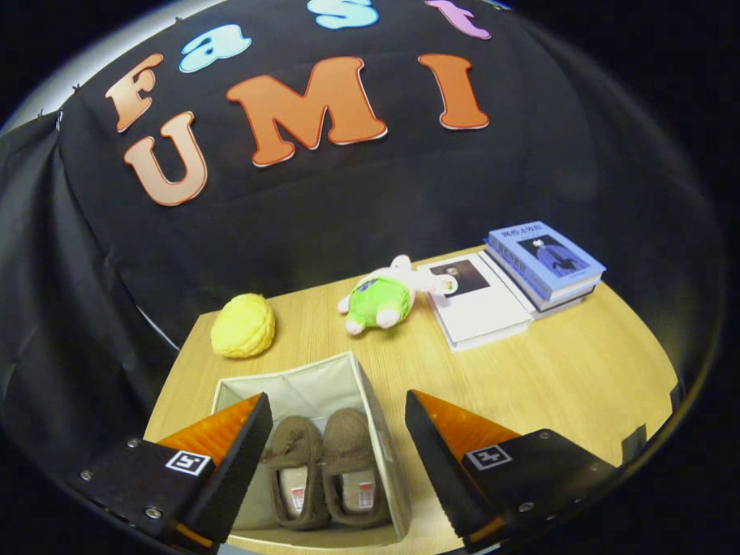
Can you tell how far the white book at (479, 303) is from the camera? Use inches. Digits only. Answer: 19.9
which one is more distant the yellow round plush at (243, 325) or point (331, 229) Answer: point (331, 229)
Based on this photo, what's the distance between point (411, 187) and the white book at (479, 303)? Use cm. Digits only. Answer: 40.9
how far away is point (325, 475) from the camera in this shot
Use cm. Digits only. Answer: 26.8
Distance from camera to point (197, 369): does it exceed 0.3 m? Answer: Yes
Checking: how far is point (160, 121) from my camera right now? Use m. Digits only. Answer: 0.450
